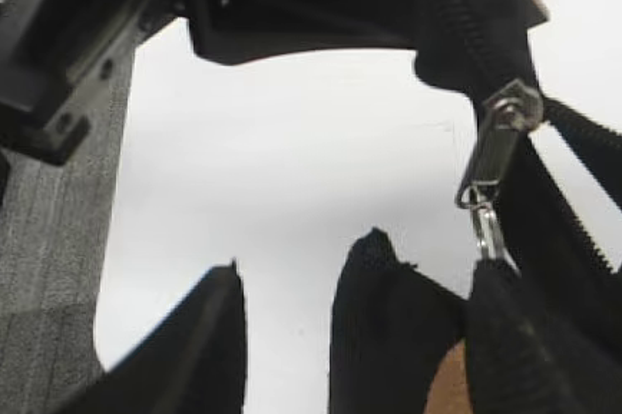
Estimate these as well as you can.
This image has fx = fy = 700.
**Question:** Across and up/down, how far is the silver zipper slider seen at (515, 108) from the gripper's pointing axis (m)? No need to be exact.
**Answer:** 0.03 to the right, then 0.04 up

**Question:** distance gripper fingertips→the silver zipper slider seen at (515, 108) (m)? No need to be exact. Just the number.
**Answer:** 0.05

